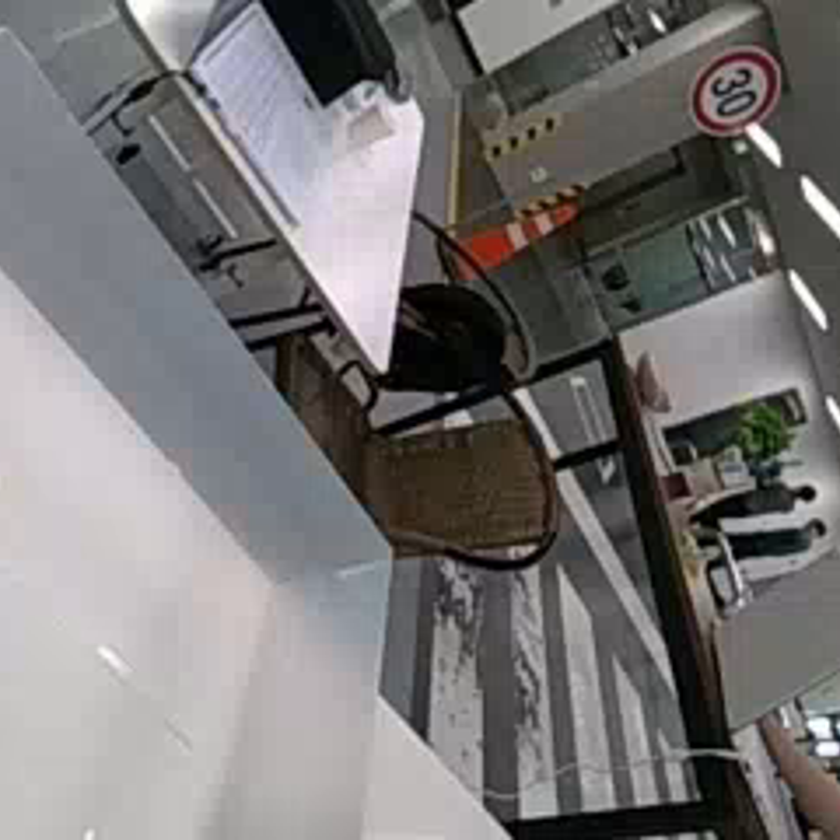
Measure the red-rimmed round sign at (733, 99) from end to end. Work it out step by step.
Actual span: about 44.2 cm
Edges: (733, 47), (733, 134)
Span in pixels = 134 - 47 = 87 px
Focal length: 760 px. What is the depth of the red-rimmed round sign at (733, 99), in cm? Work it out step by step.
Distance from the camera = focal length * actual span / span in pixels = 760 * 44.2 / 87 = 386.1 cm
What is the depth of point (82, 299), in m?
0.37
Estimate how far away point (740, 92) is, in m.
3.97
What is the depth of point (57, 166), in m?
0.33
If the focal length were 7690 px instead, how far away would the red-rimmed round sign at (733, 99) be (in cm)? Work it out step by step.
Distance from the camera = focal length * actual span / span in pixels = 7690 * 44.2 / 87 = 3906.9 cm
